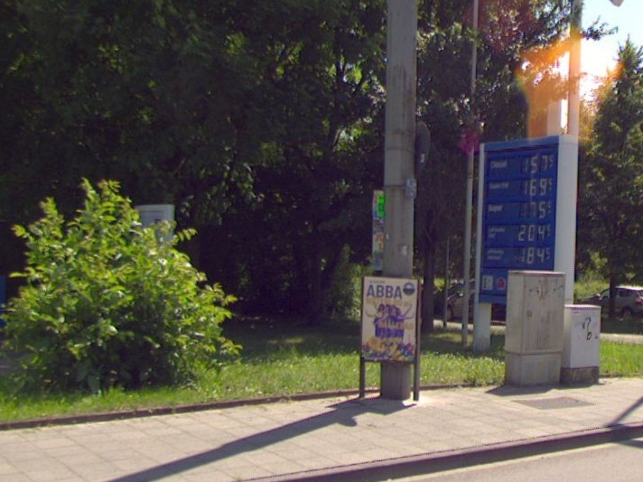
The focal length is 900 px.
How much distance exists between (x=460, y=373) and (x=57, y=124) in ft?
31.5

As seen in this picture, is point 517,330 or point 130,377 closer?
point 130,377

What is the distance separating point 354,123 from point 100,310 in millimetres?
6495

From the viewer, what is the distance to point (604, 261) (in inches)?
1437

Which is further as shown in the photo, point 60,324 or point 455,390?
point 455,390

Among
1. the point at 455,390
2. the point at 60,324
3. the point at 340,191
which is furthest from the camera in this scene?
the point at 340,191

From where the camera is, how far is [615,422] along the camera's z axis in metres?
8.62

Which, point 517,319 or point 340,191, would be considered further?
point 340,191

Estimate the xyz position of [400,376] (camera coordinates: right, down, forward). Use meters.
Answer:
(0.86, 1.40, 9.49)

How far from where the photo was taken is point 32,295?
9.46 meters

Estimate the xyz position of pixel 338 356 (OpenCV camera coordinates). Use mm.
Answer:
(249, 1526, 12238)

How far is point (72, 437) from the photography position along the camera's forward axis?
24.4 feet

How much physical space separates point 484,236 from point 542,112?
3.49 metres

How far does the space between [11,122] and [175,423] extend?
41.0ft

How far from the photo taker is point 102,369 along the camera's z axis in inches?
373

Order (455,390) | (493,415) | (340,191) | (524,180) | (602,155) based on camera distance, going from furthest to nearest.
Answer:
(602,155) → (340,191) → (524,180) → (455,390) → (493,415)

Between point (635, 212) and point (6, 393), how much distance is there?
91.8 ft

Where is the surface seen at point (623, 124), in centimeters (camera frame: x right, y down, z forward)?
(1191, -445, 3439)

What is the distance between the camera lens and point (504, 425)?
27.0 feet

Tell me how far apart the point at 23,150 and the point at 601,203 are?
23295mm

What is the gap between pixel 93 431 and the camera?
25.1 feet

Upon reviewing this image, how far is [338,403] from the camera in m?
9.02

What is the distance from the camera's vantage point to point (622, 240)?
33.3m
